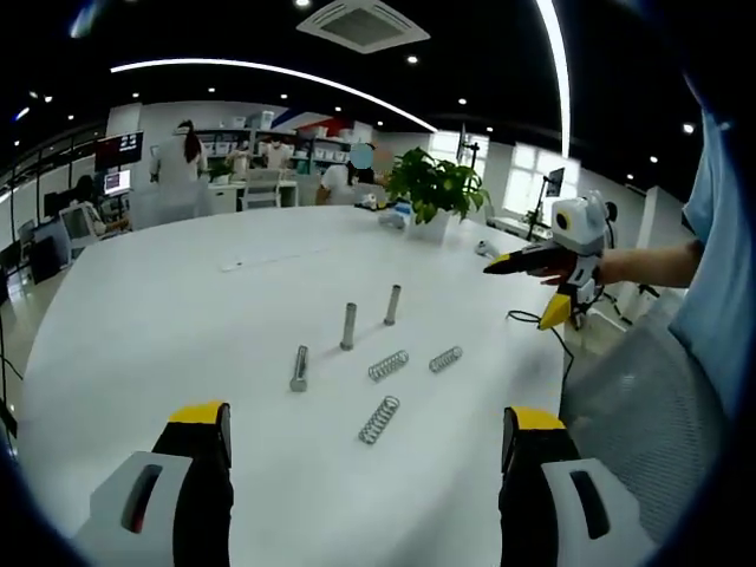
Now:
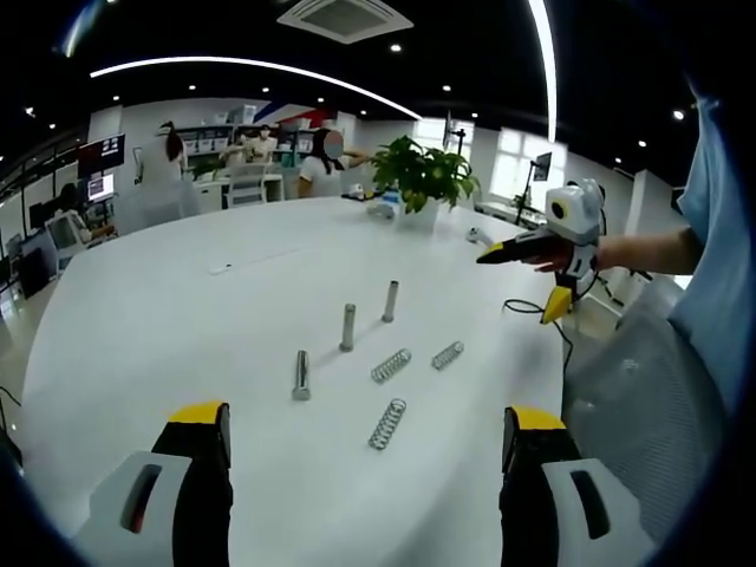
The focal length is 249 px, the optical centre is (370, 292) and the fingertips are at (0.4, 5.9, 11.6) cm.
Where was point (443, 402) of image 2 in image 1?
[437, 403]
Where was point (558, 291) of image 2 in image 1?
[557, 298]
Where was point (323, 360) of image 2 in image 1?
[323, 356]
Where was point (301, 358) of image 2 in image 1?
[302, 353]
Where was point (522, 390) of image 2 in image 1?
[519, 396]
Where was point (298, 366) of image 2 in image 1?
[297, 360]
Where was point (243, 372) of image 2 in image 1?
[245, 364]
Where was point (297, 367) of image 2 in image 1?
[296, 361]
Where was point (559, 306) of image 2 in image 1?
[557, 312]
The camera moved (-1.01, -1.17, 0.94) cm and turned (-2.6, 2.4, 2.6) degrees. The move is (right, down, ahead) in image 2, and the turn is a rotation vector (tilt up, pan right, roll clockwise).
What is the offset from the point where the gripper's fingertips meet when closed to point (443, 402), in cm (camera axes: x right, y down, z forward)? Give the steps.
In image 1: (437, 403)
Lens distortion: small
Corrected for the turn = (437, 403) rotated by (2.6, -2.4, -2.6) degrees = (429, 386)
Parallax in y = 386 - 402 = -16 px
Pixels from centre = 386 - 292 = 94 px
Depth = (focal length · move down - pixels from centre · move ahead) / parallax = (249 · (-1.17) - 94 · 0.94) / (-16) = (-291.33 - 88.36) / (-16) = -379.69 / (-16) = 23.7 cm
Right of the camera ≈ 7.7 cm
Down from the camera ≈ 11.6 cm
Offset = (right, down, depth) - fingertips = (7.7, 11.6, 23.7) - (0.4, 5.9, 11.6) = (7.3, 5.7, 12.1) cm
If I closed now, would that point be between the fingertips? no
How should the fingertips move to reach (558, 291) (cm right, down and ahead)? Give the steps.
In image 1: (557, 298)
Lens distortion: too large to triangulate
Depth ≈ 21.4 cm
Right of the camera ≈ 20.3 cm
Down from the camera ≈ -0.1 cm
Offset = (right, down, depth) - fingertips = (20.3, -0.1, 21.4) - (0.4, 5.9, 11.6) = (19.9, -6.0, 9.8) cm
If I closed now, would that point be between the fingertips? no
